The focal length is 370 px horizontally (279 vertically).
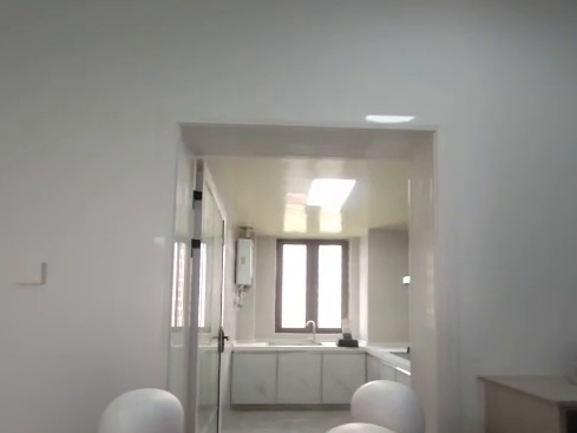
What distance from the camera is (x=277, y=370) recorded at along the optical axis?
12.353ft

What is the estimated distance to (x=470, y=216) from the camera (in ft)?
5.747

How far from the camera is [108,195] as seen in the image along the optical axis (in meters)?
1.221

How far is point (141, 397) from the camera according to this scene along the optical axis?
2.105 feet
